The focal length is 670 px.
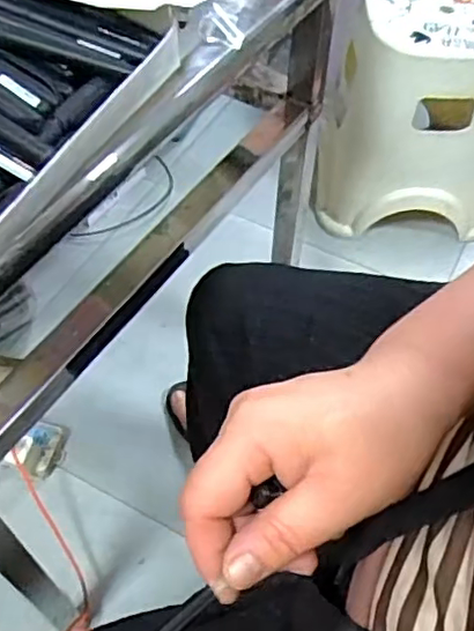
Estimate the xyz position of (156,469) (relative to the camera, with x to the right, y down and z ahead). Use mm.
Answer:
(-124, 239, 1023)

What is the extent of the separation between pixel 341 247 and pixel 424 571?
1023 mm

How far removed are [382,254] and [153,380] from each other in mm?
505

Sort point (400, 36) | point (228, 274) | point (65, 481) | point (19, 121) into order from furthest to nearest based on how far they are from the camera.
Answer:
point (400, 36)
point (65, 481)
point (228, 274)
point (19, 121)

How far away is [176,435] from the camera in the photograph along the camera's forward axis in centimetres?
105.7

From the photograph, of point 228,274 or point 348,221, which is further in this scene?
point 348,221

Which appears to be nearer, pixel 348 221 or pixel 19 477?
pixel 19 477

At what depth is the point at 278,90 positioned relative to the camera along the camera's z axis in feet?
2.41

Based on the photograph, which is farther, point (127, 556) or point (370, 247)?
point (370, 247)

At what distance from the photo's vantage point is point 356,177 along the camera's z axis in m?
1.26

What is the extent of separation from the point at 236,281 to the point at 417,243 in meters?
0.78

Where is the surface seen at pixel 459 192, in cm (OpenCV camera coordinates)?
(40.5, -22.2, 124.3)

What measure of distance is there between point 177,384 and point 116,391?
0.10m

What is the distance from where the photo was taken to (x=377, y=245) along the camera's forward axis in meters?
1.29

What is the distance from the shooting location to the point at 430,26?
1099mm

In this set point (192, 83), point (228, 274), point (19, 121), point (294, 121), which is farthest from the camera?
point (294, 121)

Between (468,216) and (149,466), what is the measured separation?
76.0 centimetres

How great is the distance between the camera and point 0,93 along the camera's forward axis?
15.13 inches

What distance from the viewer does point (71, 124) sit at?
0.40 metres

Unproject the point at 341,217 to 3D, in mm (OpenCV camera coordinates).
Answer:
(201, -185, 1306)

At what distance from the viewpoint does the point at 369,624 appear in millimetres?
302

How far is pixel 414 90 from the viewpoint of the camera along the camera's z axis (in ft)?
3.73

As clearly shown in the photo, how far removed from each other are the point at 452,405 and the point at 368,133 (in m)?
1.04
